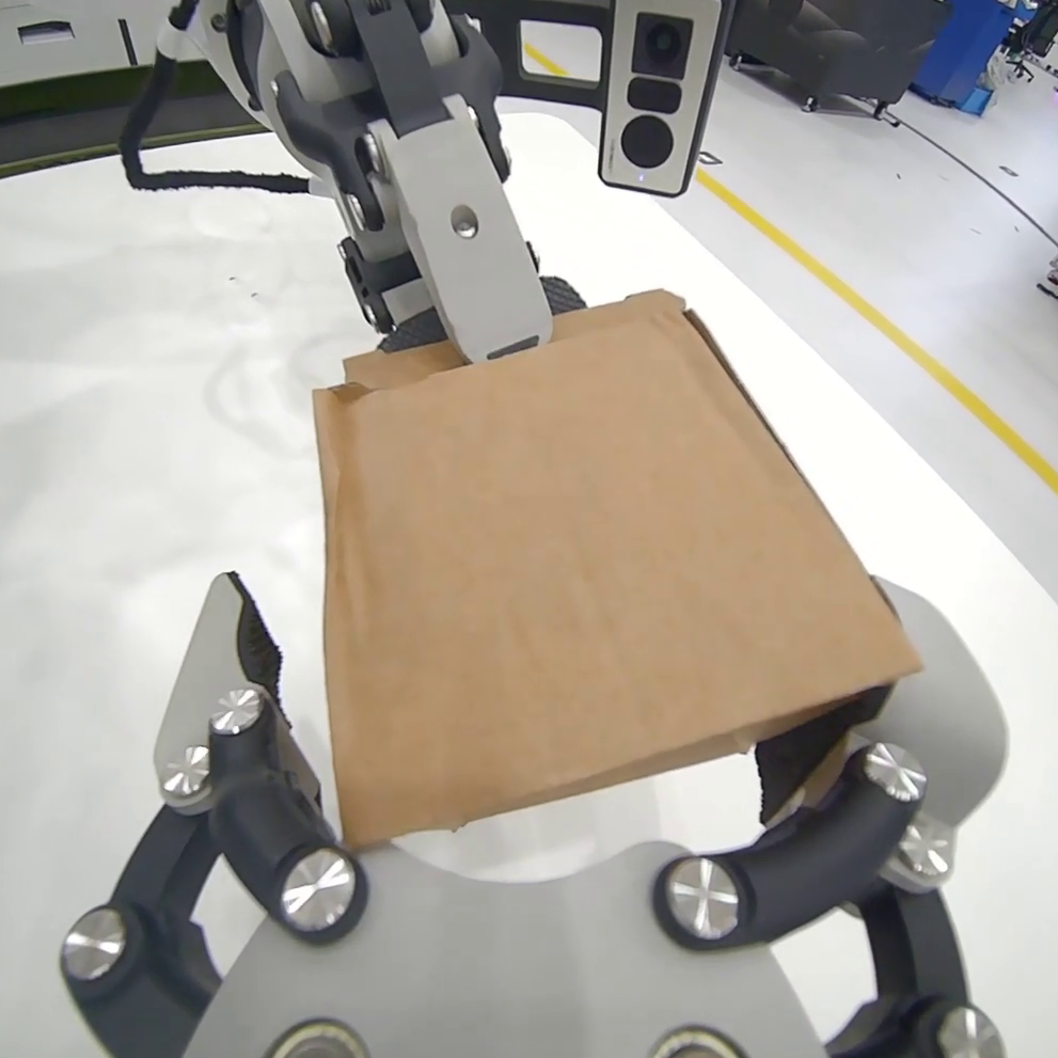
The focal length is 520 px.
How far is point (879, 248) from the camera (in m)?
1.919
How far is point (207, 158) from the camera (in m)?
0.396
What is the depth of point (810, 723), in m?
0.075
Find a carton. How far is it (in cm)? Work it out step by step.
Pixel: (556, 578)
Endpoints: (325, 614), (808, 483)
Apparent size = sqrt((808 - 325)^2 + (614 - 483)^2) = 500 px
Real size: about 7.8 cm
Depth = focal length * real size / apparent size = 520 * 7.8 / 500 = 8.1 cm
